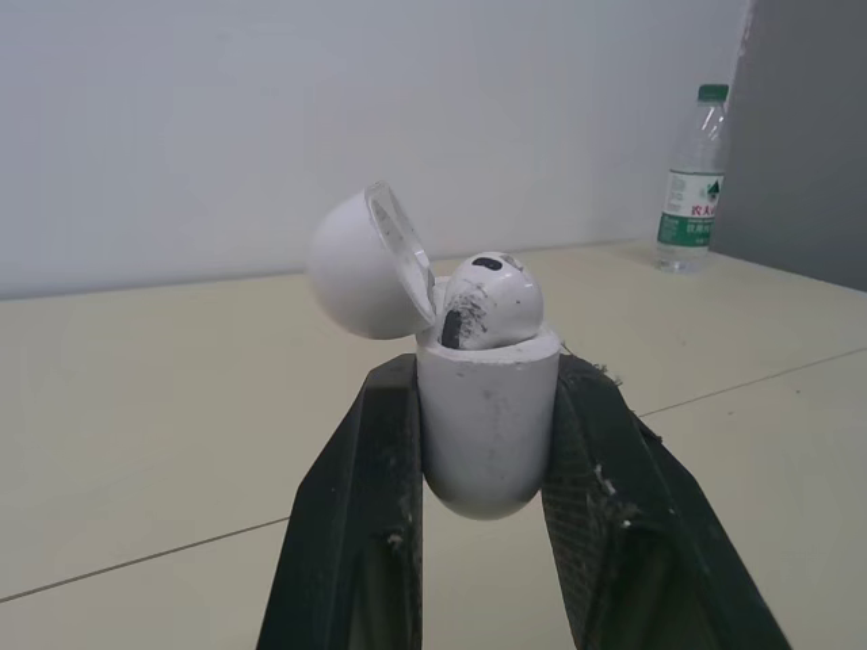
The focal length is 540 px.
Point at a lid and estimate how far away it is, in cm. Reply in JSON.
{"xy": [369, 264], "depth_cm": 6.7}
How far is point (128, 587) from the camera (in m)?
0.23
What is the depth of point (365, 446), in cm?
6.6
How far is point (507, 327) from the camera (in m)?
0.07
